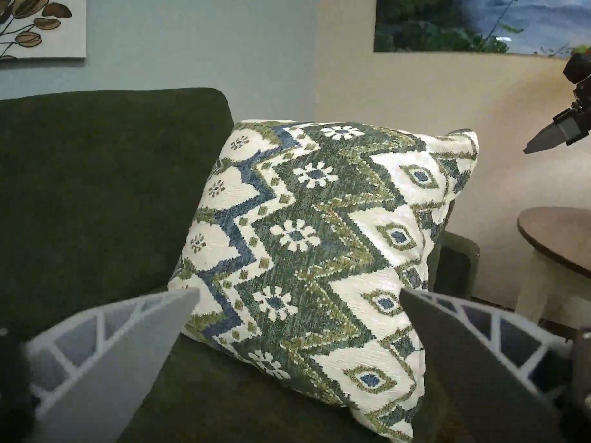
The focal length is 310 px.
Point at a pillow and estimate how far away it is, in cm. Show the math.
Location: (320, 218)
Opposite edges: (285, 384), (344, 123)
Size in pixels = sqrt((344 - 285)^2 + (384 - 123)^2) = 268 px
True size: about 35.2 cm
Distance = focal length * true size / size in pixels = 310 * 35.2 / 268 = 40.7 cm
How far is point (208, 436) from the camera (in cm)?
34.1
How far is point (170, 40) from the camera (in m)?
1.016
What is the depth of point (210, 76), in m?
1.183
